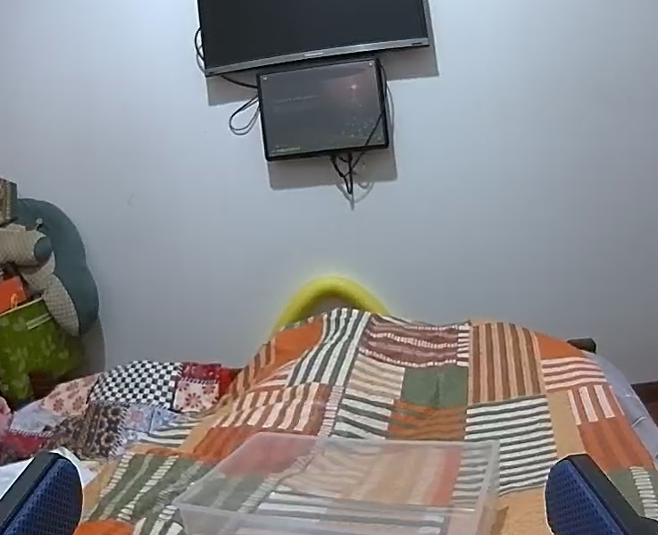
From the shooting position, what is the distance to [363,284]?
1.82 metres

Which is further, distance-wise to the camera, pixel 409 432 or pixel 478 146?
pixel 478 146

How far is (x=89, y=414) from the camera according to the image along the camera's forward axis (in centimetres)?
119.3

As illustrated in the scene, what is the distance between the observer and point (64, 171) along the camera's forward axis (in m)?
1.89

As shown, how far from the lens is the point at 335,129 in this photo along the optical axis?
5.435 ft

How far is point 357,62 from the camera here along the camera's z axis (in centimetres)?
160.6

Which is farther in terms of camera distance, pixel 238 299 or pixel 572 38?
pixel 238 299

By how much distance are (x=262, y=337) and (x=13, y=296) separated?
0.88 m

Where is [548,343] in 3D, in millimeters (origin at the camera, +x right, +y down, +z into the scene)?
(386, 128, 910)

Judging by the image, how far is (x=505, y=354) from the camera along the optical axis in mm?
899

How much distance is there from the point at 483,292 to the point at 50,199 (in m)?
1.61

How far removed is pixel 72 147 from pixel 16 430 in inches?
45.46

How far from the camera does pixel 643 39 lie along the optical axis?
151.9 centimetres

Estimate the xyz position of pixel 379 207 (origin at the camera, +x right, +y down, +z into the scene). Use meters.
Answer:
(0.163, -0.192, 1.762)

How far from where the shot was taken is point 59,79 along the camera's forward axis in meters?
1.82

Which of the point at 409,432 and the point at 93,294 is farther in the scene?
the point at 93,294

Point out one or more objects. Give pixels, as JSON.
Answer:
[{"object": "empty clear plastic bin", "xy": [355, 510]}]

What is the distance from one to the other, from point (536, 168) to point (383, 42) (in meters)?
0.62
